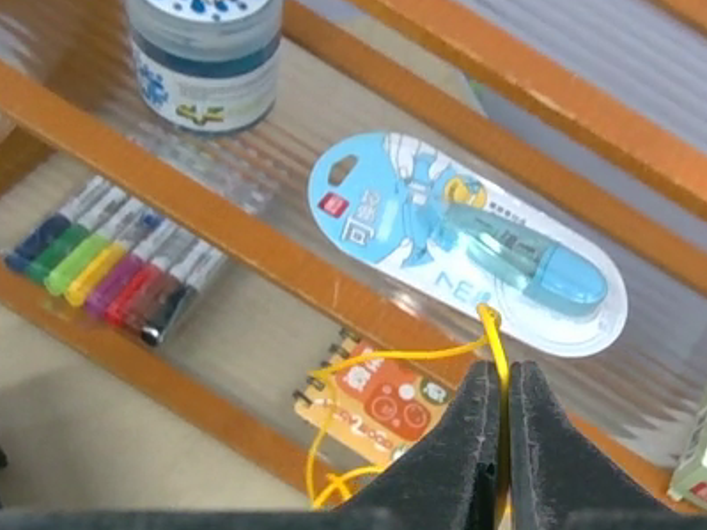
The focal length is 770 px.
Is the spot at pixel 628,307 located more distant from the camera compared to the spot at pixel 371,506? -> Yes
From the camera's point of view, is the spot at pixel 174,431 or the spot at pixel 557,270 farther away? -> The spot at pixel 174,431 is the more distant one.
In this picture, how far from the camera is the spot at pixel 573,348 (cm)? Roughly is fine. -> 35 centimeters, roughly.
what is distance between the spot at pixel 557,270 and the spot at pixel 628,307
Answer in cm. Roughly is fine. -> Just about 5 centimeters.
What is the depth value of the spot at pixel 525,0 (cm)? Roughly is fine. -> The camera is 28 centimeters from the spot at pixel 525,0.
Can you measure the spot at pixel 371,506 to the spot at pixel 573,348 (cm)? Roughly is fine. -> About 29 centimeters apart.
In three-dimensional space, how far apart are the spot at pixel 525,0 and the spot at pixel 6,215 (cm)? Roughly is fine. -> About 37 centimeters, straight-line.
